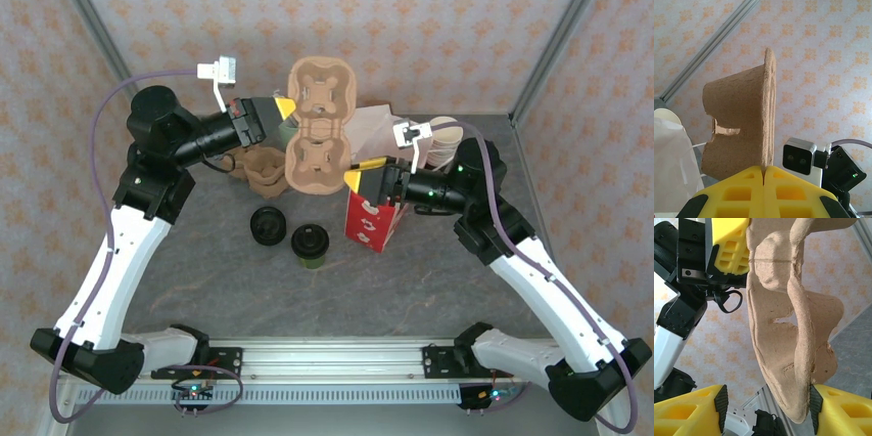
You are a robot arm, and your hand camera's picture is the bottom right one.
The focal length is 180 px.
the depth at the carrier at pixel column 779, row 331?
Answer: The depth of the carrier at pixel column 779, row 331 is 15.9 cm.
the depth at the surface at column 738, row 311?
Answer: The depth of the surface at column 738, row 311 is 72.6 cm.
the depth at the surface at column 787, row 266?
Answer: The depth of the surface at column 787, row 266 is 10.0 cm.
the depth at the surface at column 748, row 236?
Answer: The depth of the surface at column 748, row 236 is 14.1 cm.
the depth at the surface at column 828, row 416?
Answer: The depth of the surface at column 828, row 416 is 6.6 cm.
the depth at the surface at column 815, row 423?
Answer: The depth of the surface at column 815, row 423 is 8.4 cm.
